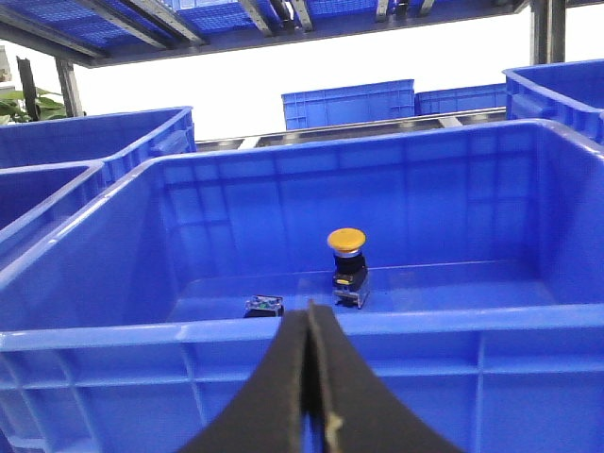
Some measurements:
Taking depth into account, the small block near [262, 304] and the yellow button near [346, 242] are 10.6 cm apart.
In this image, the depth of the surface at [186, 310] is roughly 52.3 cm.
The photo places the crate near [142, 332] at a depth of 22.7 cm.
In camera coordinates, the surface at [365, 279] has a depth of 49.4 cm.
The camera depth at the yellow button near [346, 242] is 46.6 cm.
